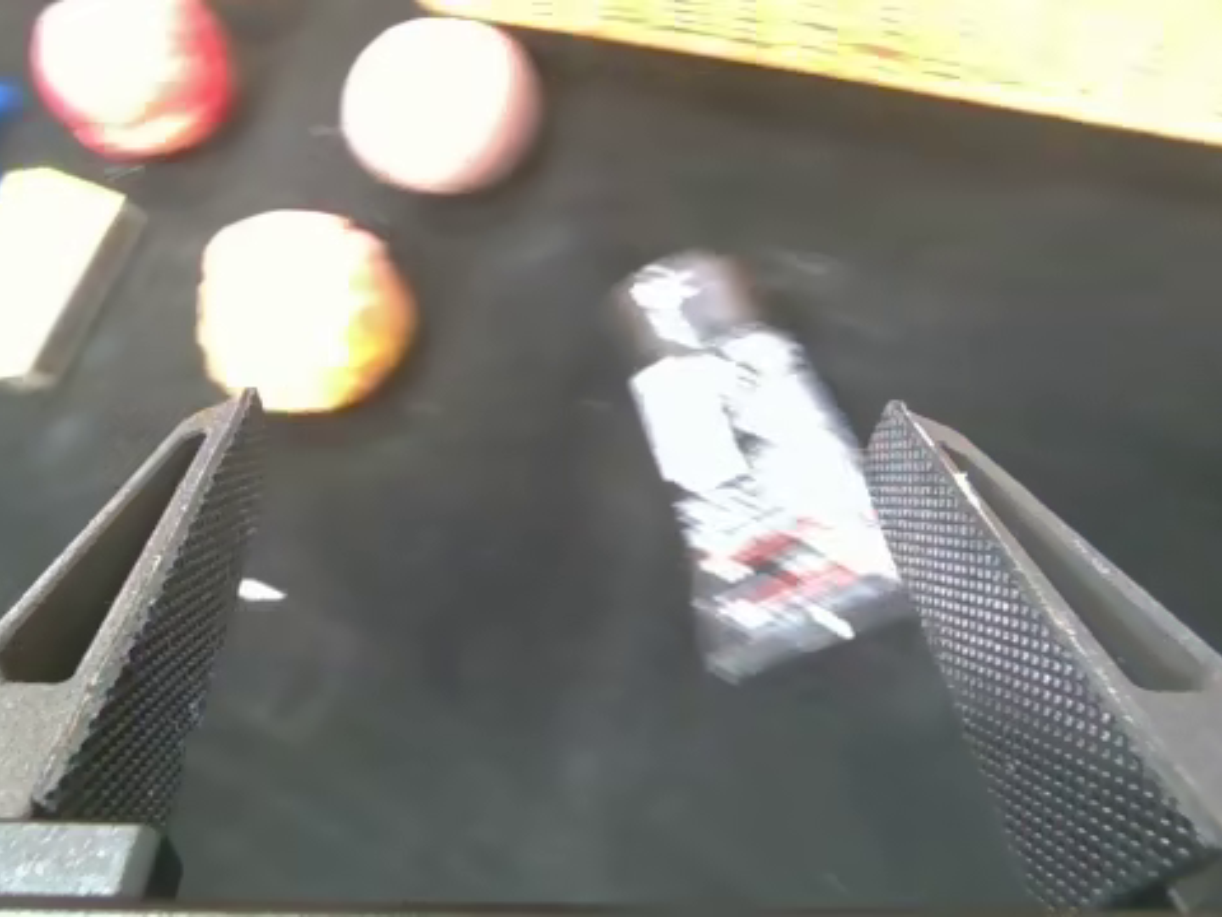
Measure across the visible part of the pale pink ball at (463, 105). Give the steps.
Actual size: about 8.1 cm
Edge pixels: (342, 105), (538, 105)
Size in pixels = 538 - 342 = 196 px
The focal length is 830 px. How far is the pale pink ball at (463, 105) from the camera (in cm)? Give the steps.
Depth = focal length * actual size / size in pixels = 830 * 8.1 / 196 = 34.3 cm
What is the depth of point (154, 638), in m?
0.085
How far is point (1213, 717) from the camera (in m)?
0.072
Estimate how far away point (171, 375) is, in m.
0.372
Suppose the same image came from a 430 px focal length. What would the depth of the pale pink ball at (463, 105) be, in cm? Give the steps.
Depth = focal length * actual size / size in pixels = 430 * 8.1 / 196 = 17.8 cm
